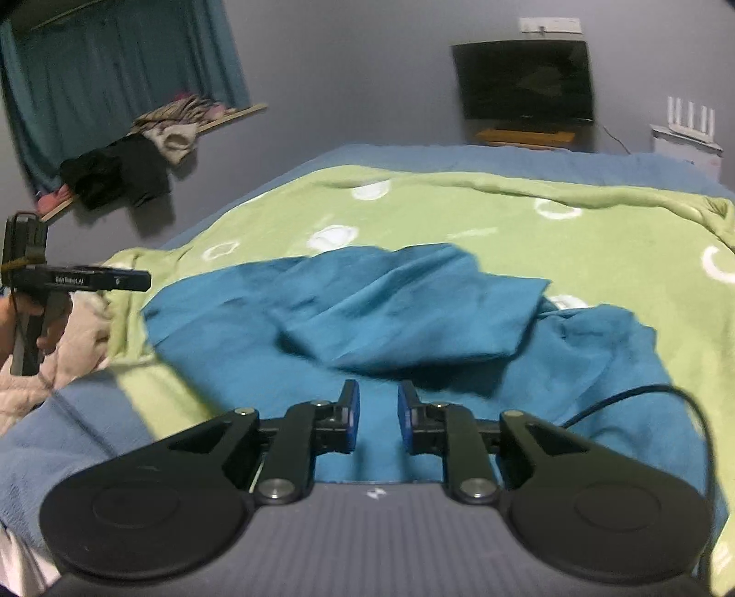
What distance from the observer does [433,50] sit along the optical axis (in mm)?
1734

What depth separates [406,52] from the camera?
6.056 ft

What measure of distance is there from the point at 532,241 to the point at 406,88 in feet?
6.837

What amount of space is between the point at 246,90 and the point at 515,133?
1.858 m

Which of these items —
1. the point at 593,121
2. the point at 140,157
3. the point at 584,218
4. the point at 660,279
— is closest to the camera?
the point at 660,279

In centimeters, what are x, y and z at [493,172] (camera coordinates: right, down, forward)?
(32.8, -37.7, 84.0)

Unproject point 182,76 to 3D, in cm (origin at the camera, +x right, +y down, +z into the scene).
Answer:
(-136.7, -167.8, 173.0)

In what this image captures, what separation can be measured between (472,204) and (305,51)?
2.456 metres

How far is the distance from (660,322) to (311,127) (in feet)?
8.850

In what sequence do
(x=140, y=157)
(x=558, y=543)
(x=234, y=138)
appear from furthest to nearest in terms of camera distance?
(x=234, y=138) > (x=140, y=157) > (x=558, y=543)

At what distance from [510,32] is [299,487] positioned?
2248mm

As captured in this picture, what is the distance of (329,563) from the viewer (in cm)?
4.0

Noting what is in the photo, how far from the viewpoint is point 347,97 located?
238.3 cm

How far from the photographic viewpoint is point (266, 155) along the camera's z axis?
2.254 m

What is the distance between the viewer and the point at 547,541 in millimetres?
40

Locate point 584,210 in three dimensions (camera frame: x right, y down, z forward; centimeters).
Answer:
(42.0, -19.9, 56.5)

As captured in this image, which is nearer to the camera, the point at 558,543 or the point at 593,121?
the point at 558,543

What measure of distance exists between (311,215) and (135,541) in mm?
862

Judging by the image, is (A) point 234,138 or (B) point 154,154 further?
(A) point 234,138

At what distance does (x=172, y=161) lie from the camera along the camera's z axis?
67.92 inches

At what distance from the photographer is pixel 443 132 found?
207.5 centimetres

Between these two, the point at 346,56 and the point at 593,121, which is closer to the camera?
the point at 593,121

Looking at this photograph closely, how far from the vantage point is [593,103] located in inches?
48.77
